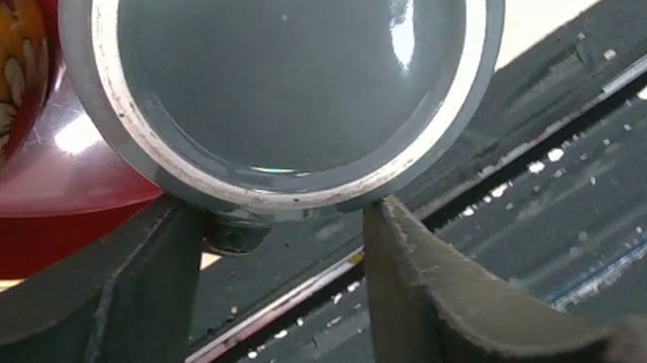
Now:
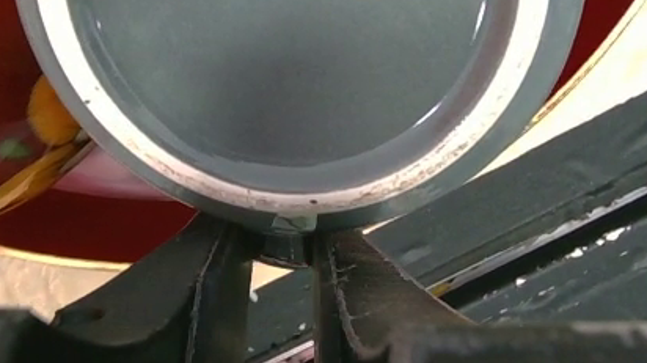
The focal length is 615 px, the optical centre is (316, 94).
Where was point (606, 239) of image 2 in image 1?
[493, 196]
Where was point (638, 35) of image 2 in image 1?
hidden
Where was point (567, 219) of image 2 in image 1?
[461, 180]
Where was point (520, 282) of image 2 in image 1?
hidden
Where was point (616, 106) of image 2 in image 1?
hidden
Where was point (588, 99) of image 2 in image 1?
hidden
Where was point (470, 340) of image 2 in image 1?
on the gripper
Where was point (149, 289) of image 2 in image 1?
on the gripper
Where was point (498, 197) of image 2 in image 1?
hidden
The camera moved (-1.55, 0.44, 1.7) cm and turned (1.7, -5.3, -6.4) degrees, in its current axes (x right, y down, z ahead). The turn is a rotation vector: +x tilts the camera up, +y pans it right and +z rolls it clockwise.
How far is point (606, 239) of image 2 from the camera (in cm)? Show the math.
Match in image 1: (493, 196)
Lens distortion: small
With the camera's turn undone = (493, 196) rotated by (-1.7, 5.3, 6.4) degrees = (543, 241)
Parallax in x = 543 − 606 = -63 px
Pixels from centre = 543 − 316 = 227 px
Depth = (focal length × move right − pixels from centre × move ahead) ÷ parallax = (615 × (-1.55) − 227 × 1.7) ÷ (-63) = (-953.25 − 385.9) ÷ (-63) = -1339.15 ÷ (-63) = 21.3 cm
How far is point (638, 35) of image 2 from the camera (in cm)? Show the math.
Match in image 1: hidden, so can't triangulate
Estimated depth ≈ 19.0 cm
